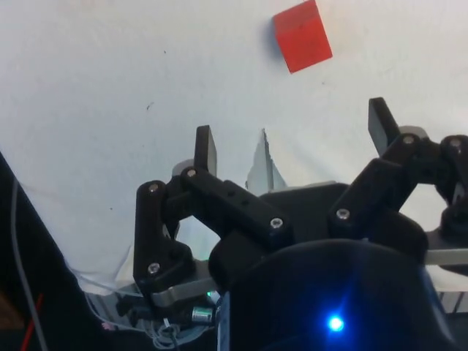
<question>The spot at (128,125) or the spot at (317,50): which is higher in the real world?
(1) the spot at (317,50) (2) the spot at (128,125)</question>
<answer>1</answer>
